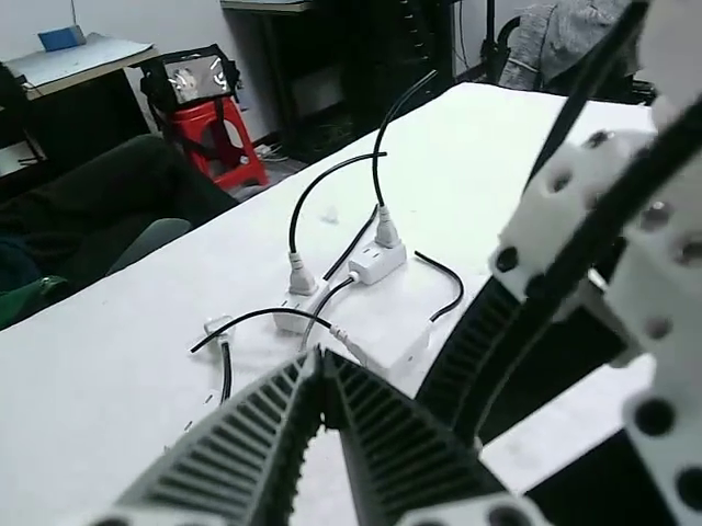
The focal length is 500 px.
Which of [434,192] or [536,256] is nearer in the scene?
[536,256]

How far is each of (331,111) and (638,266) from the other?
2.645 m

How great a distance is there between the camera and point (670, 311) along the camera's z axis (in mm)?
76

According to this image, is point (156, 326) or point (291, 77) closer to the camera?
point (156, 326)

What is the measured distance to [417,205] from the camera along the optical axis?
1.904 ft

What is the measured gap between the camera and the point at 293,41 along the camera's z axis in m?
2.389

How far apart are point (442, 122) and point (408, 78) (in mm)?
1494

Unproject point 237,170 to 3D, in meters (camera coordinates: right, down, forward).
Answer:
(-0.435, -0.368, 2.115)

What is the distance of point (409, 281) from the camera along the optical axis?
47.5 centimetres

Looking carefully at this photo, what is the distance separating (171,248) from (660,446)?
54.0 cm

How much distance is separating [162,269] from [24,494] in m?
0.242

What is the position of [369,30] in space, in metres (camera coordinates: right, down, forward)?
(0.124, -0.969, 2.136)

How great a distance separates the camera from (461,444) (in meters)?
0.090

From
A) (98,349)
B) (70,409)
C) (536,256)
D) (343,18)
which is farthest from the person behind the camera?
(343,18)

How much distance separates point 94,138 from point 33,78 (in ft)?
0.845

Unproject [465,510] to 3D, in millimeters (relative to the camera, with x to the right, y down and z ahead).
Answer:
(18, 37, 74)

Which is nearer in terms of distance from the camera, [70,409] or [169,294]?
[70,409]

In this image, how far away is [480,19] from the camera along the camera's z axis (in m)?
2.461

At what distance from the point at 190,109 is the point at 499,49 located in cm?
138.9

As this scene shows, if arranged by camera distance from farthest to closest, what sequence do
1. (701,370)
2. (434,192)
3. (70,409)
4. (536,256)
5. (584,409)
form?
(434,192)
(70,409)
(584,409)
(536,256)
(701,370)

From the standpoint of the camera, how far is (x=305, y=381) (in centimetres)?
11.0

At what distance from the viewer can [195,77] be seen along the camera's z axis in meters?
2.031

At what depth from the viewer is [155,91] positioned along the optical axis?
76.73 inches
